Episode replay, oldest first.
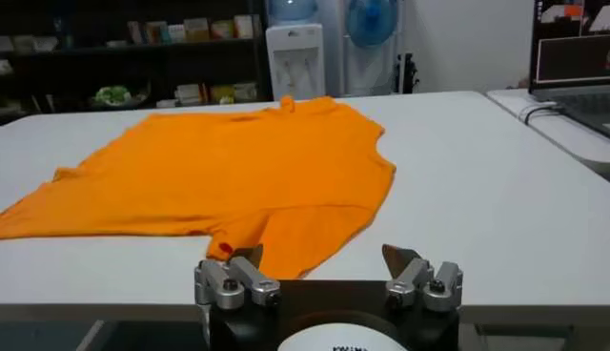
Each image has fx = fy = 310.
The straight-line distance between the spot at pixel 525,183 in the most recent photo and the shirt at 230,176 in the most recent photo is 0.4 metres.
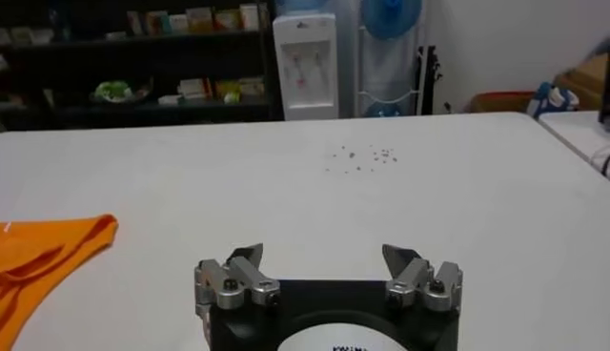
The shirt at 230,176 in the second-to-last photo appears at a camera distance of 0.5 metres.
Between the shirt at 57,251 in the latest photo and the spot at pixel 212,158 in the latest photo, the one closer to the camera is the shirt at 57,251 in the latest photo.
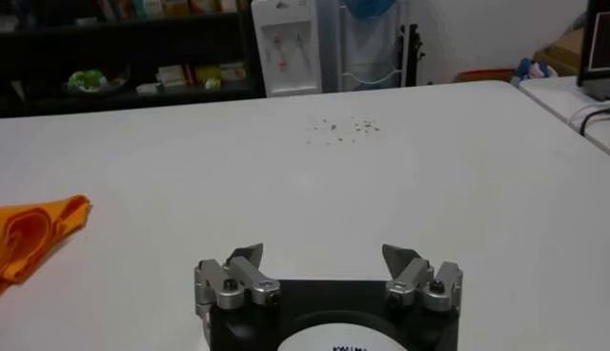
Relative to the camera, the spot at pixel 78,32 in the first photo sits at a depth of 2.0 metres.
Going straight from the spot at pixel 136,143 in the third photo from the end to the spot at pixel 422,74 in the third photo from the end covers 1.9 metres.
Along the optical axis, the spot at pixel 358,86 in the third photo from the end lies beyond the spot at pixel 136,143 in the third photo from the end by 1.5 metres.
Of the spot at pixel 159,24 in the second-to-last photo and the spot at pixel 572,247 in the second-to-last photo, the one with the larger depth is the spot at pixel 159,24 in the second-to-last photo.
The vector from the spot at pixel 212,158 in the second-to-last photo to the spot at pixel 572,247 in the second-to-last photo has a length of 0.5 metres.
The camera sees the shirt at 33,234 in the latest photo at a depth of 0.3 metres.
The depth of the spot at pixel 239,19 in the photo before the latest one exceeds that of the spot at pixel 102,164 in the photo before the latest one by 1.1 metres.
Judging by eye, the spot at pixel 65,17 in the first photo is 1.8 metres from the camera.
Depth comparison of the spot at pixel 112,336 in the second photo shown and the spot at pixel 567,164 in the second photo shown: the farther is the spot at pixel 567,164 in the second photo shown.
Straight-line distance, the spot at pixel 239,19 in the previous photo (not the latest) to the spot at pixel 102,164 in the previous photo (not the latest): 1.4 metres.
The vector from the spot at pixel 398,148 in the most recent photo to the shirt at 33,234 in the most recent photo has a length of 0.5 metres.
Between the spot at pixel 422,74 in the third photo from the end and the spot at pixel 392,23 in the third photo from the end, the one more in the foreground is the spot at pixel 392,23 in the third photo from the end.
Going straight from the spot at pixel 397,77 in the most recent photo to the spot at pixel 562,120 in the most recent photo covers 1.3 metres.
